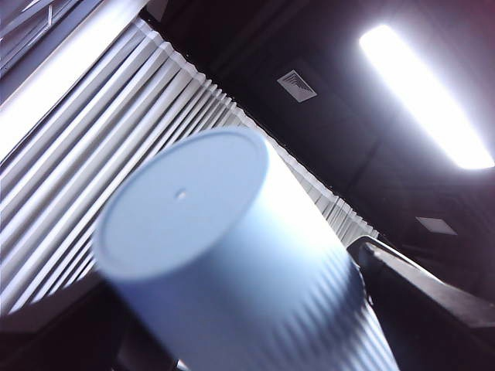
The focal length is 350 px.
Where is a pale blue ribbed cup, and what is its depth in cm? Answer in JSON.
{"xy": [202, 233], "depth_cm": 8.8}
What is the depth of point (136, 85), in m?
2.862
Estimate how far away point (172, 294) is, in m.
0.086
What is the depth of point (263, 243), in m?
0.090
